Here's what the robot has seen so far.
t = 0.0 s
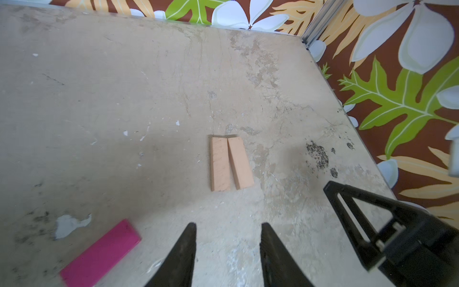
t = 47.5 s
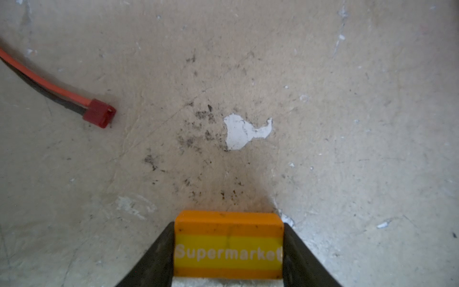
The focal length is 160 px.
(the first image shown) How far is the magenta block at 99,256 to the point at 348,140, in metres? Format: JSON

{"value_m": 0.472}

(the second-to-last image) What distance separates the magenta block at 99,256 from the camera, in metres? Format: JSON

{"value_m": 0.158}

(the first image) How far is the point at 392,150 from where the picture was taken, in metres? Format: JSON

{"value_m": 0.401}

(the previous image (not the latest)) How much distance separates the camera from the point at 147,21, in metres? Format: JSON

{"value_m": 0.321}

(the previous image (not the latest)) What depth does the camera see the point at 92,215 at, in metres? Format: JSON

{"value_m": 0.179}

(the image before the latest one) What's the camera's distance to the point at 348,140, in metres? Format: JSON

{"value_m": 0.374}

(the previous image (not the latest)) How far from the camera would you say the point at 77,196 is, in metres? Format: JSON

{"value_m": 0.181}

